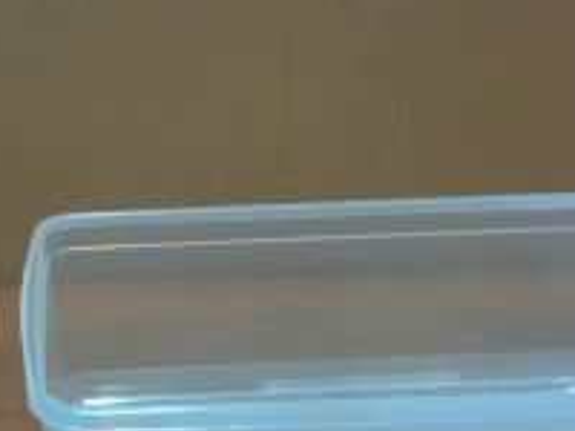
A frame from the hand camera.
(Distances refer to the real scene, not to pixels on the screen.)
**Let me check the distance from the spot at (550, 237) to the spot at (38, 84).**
30 centimetres

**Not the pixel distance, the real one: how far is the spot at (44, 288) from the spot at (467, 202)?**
22 centimetres

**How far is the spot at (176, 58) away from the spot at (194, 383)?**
22 centimetres

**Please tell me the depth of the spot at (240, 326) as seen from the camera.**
47 centimetres

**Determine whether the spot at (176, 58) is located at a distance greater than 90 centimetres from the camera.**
No

